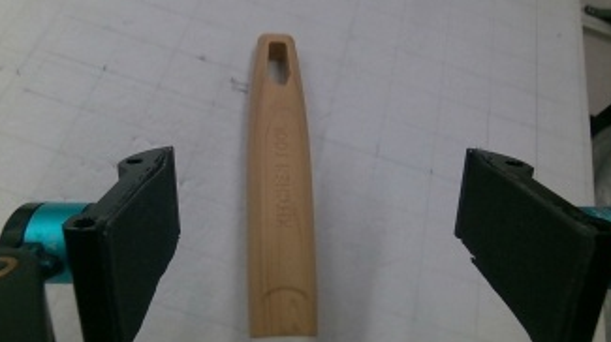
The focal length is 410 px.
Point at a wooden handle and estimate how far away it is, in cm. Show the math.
Position in the image: (282, 200)
Opposite edges: (246, 189), (310, 188)
Size in the image = √((310 − 246)² + (189 − 188)²) = 64 px
Physical size ≈ 2.2 cm
Distance = focal length × physical size ÷ size in the image = 410 × 2.2 ÷ 64 = 14.1 cm
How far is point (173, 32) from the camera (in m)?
0.181
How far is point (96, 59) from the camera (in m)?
0.170
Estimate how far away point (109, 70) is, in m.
0.169
